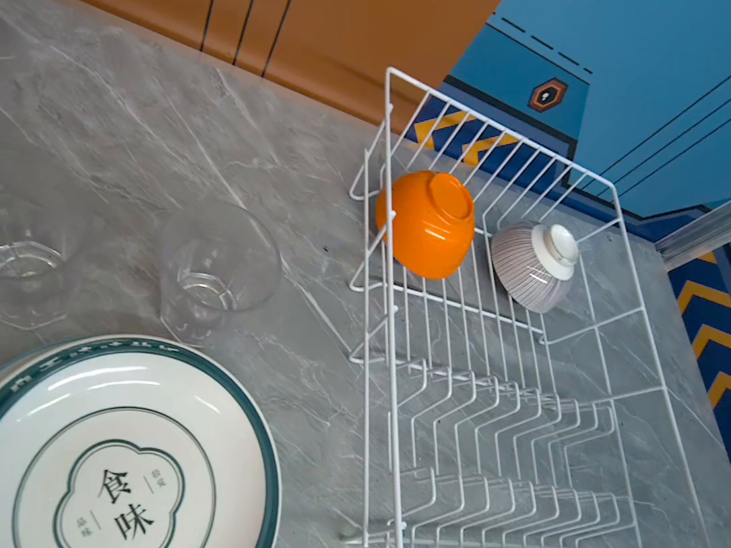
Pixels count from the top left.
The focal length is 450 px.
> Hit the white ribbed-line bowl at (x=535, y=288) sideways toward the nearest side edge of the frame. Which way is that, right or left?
right
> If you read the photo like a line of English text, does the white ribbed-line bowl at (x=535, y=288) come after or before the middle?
after
